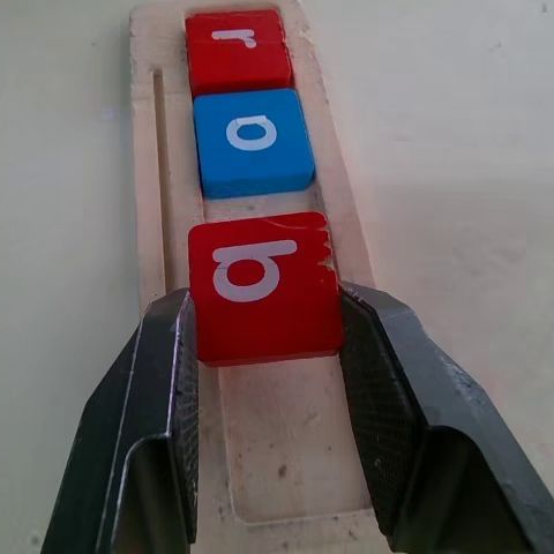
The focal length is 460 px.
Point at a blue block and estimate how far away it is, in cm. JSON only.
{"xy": [253, 142], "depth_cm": 12.8}
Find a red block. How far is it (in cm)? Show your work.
Pixel: (234, 51)
Endpoints: (187, 56), (285, 45)
Size in pixels = sqrt((285 - 187)^2 + (56 - 45)^2) = 99 px
Actual size: about 3.1 cm
Distance from the camera = focal length * actual size / size in pixels = 460 * 3.1 / 99 = 14.4 cm
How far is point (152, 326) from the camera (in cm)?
7.9
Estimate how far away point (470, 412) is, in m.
0.060
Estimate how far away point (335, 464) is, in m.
0.104
